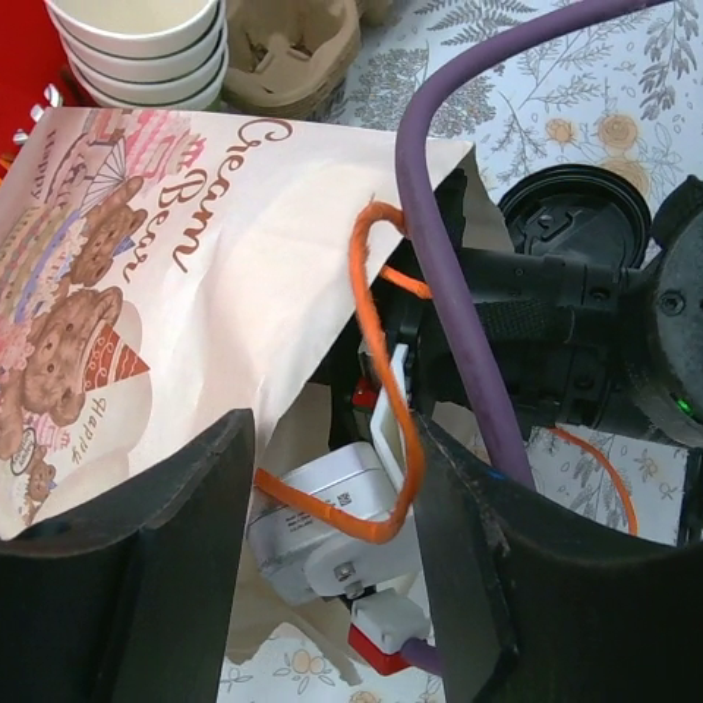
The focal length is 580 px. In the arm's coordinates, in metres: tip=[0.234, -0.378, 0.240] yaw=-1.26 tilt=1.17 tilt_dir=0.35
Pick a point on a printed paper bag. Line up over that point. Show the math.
Printed paper bag: pixel (147, 284)
Spot straight below the gripper: (367, 485)
Offset right in the image ≈ -0.079 m
Offset up in the image ≈ 0.065 m
Image right, in the arm's axes = (cos(yaw), sin(yaw)) = (cos(-1.26), sin(-1.26)) = (0.306, -0.952)
Image up, in the arm's axes = (-sin(yaw), cos(yaw)) = (0.952, 0.306)
Move = offset right * image right + offset up * image up = -0.079 * (0.306, -0.952) + 0.065 * (0.952, 0.306) = (0.038, 0.095) m
New position = tip + move = (0.234, -0.378) + (0.038, 0.095) = (0.272, -0.283) m
Distance to move = sqrt(0.038^2 + 0.095^2) = 0.102 m
Lined up before moving (within 0.02 m)? 0.102 >= 0.02, so no
